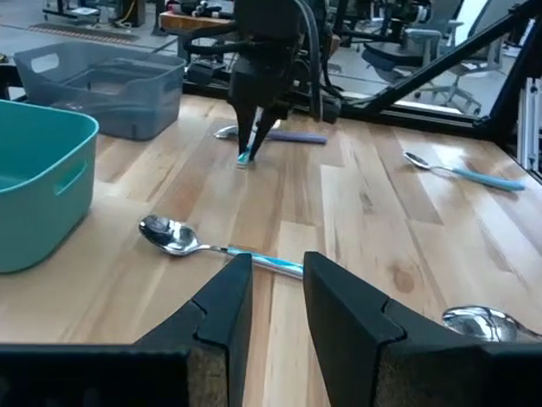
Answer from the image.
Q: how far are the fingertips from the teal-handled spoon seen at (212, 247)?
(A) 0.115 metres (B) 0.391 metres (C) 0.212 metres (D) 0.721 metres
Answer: C
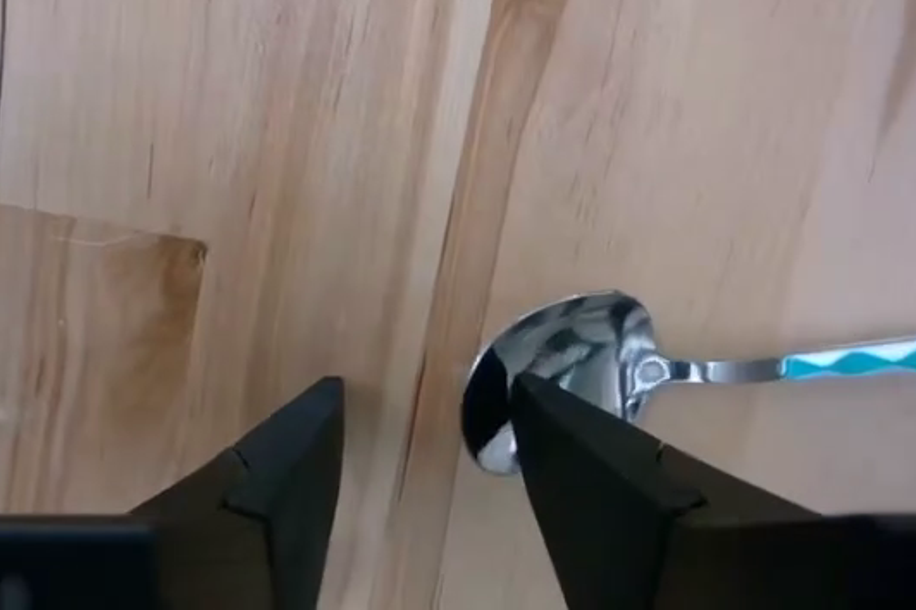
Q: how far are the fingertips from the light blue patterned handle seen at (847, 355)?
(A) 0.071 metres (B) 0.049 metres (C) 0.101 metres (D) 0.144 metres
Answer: C
